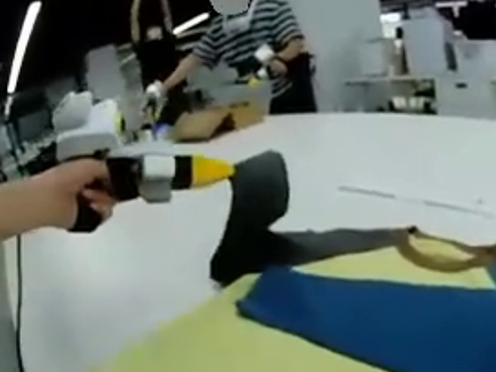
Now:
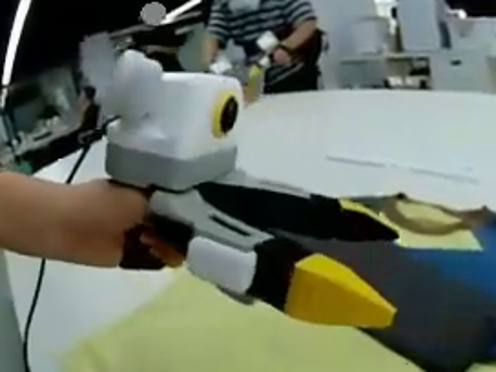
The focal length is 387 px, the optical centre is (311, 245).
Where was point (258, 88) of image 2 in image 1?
[262, 108]
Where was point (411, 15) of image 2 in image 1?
[416, 36]
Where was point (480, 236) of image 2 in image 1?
[494, 273]
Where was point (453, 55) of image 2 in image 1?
[458, 78]
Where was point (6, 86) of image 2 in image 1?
[11, 94]
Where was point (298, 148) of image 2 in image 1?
[305, 171]
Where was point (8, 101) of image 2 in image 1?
[12, 109]
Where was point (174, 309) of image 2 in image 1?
[180, 335]
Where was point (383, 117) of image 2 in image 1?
[391, 141]
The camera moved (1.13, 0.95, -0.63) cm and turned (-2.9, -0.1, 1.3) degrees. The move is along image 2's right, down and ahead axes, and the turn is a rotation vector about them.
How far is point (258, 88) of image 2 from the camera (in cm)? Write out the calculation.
In image 1: (262, 108)
Lens distortion: too large to triangulate
Depth ≈ 150.3 cm
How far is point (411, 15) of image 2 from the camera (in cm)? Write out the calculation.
In image 1: (416, 36)
Lens distortion: too large to triangulate
Depth ≈ 224.6 cm
